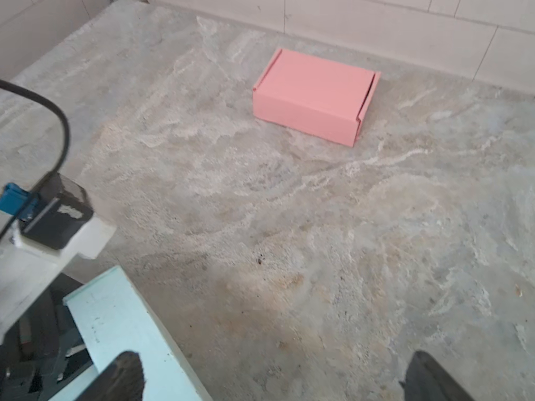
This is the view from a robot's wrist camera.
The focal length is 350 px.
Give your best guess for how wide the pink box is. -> 0.110 metres
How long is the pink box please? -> 0.154 metres
